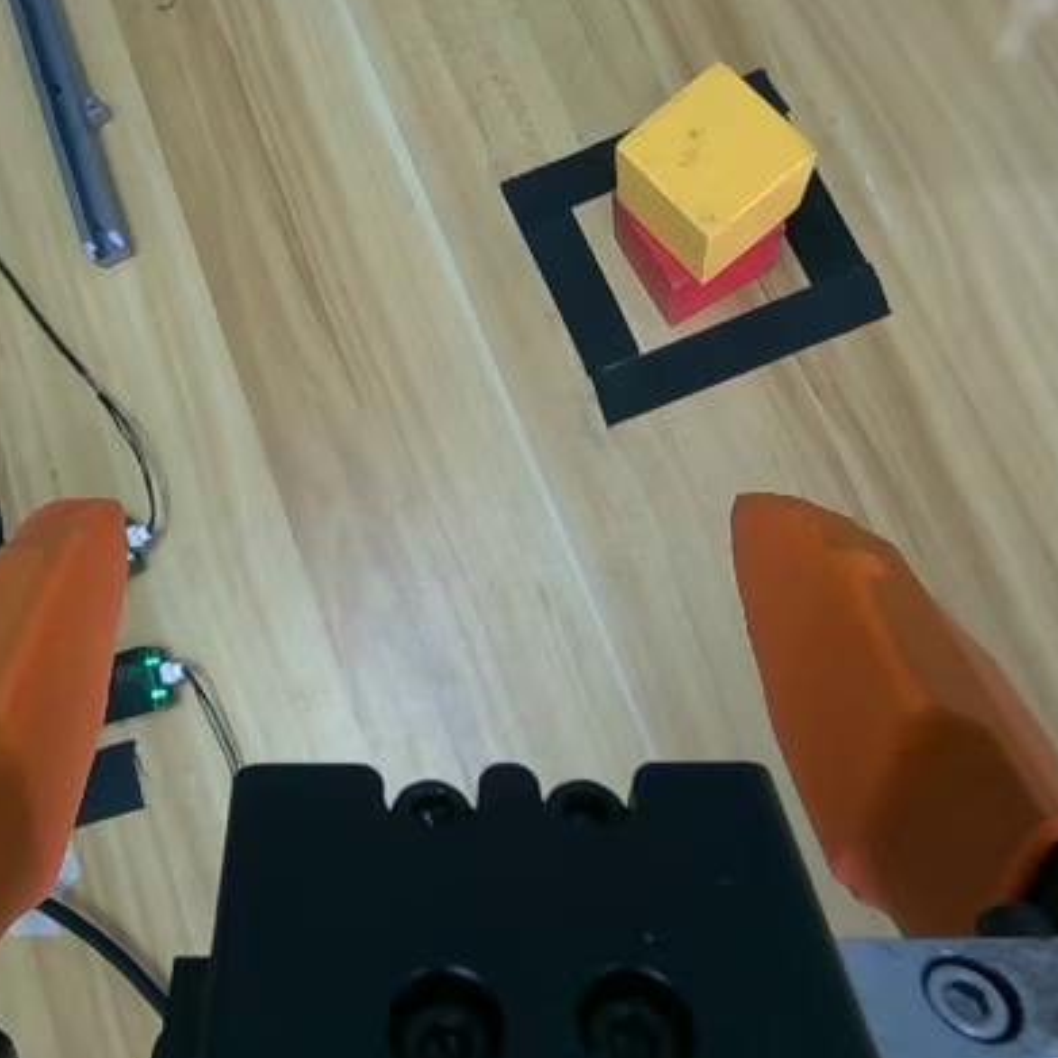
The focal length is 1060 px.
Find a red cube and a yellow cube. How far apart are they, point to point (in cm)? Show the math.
Red cube: at (680, 296), depth ≈ 34.7 cm
Yellow cube: at (718, 169), depth ≈ 29.7 cm
Gap in the image plane ≈ 2.8 cm
Depth gap = 34.7 − 29.7 = 5.0 cm
Total distance = √(gap in the image plane² + depth gap²) = √(2.8² + 5.0²) = 5.7 cm
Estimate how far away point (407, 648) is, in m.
0.373
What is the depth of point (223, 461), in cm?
40.0
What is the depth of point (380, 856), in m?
0.076
